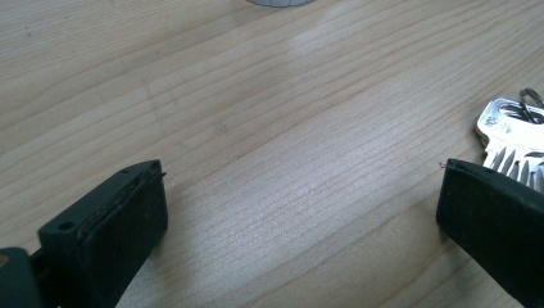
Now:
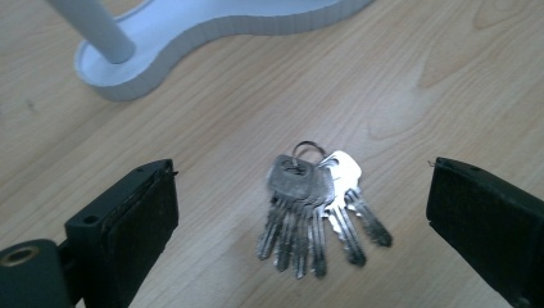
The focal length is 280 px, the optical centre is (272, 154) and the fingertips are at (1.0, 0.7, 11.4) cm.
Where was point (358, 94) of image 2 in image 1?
out of view
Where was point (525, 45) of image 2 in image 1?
out of view
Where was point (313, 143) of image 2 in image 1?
[534, 95]
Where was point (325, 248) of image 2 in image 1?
out of view
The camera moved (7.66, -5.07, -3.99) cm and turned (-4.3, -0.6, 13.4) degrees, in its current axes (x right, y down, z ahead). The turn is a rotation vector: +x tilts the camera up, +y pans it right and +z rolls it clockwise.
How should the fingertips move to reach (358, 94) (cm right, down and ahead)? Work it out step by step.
Same point in image 1: out of view, so can't triangulate
Estimated depth ≈ 15.9 cm
Right of the camera = (x - centre x) · depth / focal length = (358 - 272) · 15.9 / 280 = 4.9 cm
Down from the camera = (y - centre y) · depth / focal length = (94 - 154) · 15.9 / 280 = -3.4 cm
From the fingertips = (right, down, depth) - fingertips = (4.9, -3.4, 15.9) - (1.0, 0.7, 11.4) = (3.9, -4.1, 4.5) cm
Between the fingers? no
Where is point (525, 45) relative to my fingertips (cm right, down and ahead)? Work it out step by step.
Same point in image 1: out of view, so can't triangulate
Estimated depth ≈ 15.9 cm
Right of the camera = (x - centre x) · depth / focal length = (525 - 272) · 15.9 / 280 = 14.4 cm
Down from the camera = (y - centre y) · depth / focal length = (45 - 154) · 15.9 / 280 = -6.2 cm
From the fingertips = (right, down, depth) - fingertips = (14.4, -6.2, 15.9) - (1.0, 0.7, 11.4) = (13.4, -6.9, 4.5) cm
Between the fingers? no
